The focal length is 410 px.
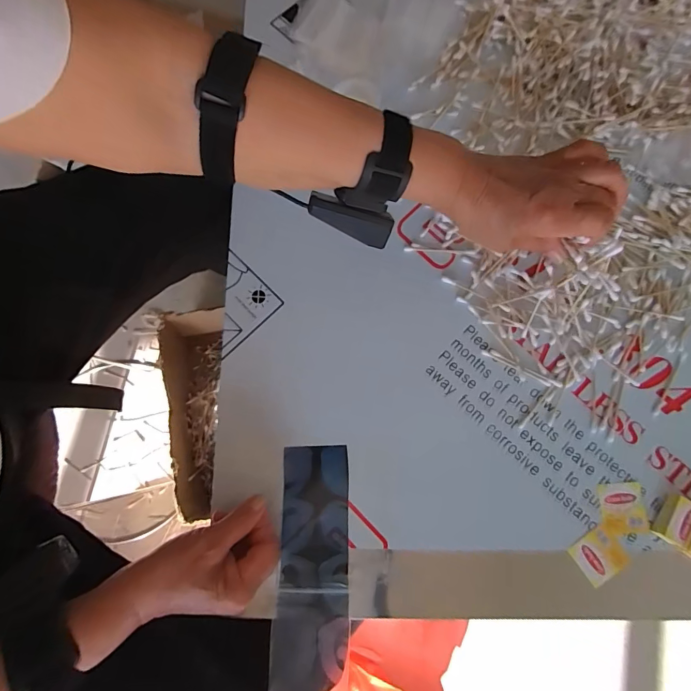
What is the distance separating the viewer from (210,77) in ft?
0.745

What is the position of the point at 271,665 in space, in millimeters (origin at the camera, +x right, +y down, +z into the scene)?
(-61, 261, 335)

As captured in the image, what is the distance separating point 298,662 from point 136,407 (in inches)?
25.14

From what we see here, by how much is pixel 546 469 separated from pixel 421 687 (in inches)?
24.21

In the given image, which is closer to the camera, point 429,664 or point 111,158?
point 111,158

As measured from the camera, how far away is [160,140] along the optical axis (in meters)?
0.233

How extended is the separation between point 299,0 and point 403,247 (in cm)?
33.1

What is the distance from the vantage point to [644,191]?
43.6cm

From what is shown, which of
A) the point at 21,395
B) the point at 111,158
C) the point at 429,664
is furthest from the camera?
the point at 429,664

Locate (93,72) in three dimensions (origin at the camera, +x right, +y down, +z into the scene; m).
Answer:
(-0.124, -0.134, 0.202)

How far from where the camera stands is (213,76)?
227 mm

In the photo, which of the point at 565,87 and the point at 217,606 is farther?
the point at 565,87

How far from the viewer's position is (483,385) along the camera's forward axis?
40.0 cm

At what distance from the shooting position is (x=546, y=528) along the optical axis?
1.222 feet

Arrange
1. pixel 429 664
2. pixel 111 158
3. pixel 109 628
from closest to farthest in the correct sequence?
pixel 111 158, pixel 109 628, pixel 429 664

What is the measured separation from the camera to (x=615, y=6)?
1.501 ft

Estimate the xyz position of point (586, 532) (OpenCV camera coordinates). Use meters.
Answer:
(0.218, 0.169, 0.372)

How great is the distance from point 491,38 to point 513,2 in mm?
43

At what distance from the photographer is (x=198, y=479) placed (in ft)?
2.461

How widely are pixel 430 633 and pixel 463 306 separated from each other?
70.0 cm

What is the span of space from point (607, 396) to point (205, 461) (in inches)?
25.07

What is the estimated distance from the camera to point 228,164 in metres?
0.264

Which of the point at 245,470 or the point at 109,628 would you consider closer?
the point at 109,628
